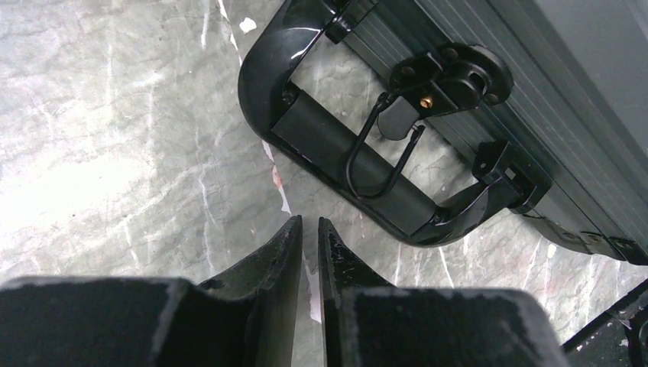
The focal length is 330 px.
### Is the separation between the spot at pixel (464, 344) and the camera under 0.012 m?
no

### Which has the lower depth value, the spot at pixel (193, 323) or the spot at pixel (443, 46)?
the spot at pixel (193, 323)

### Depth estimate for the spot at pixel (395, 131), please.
about 0.153 m

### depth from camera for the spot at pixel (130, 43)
about 0.131 m

